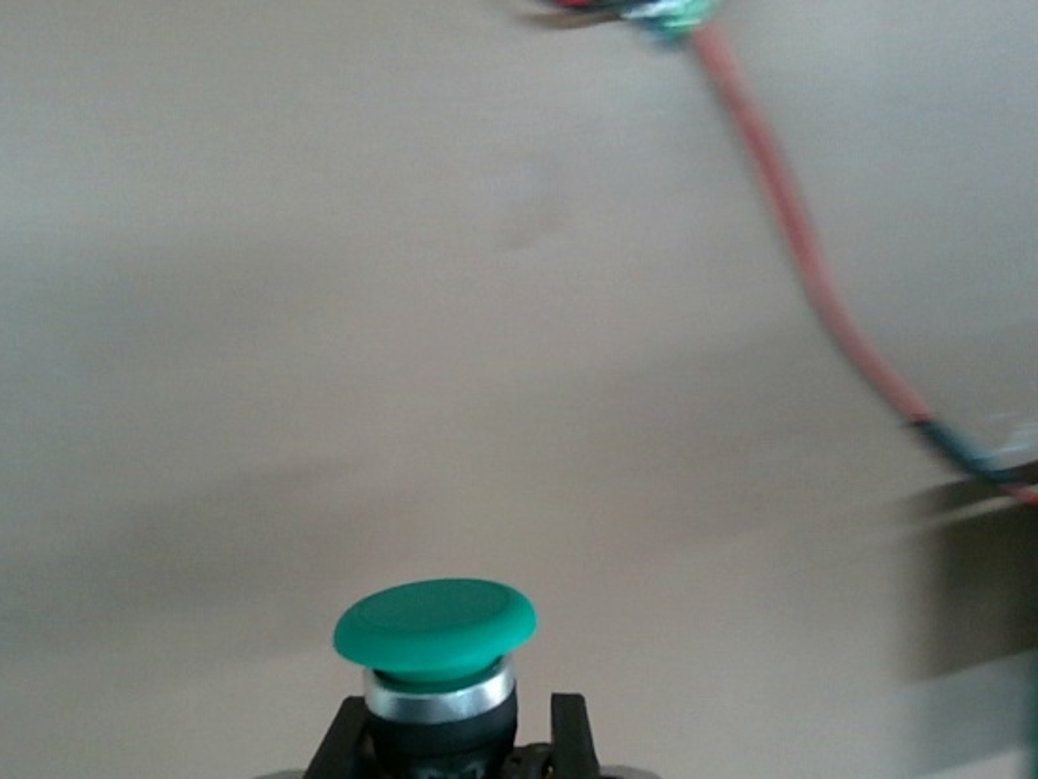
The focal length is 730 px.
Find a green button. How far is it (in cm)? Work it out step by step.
Location: (425, 631)
Opposite edges: (333, 641), (537, 621)
Apparent size = √((537 - 333)² + (641 - 621)²) = 205 px
Actual size ≈ 3.7 cm
Depth = focal length × actual size / apparent size = 730 × 3.7 / 205 = 13.2 cm
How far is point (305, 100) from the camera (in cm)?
23.7
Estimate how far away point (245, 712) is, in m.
0.316
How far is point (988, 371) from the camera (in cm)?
32.1
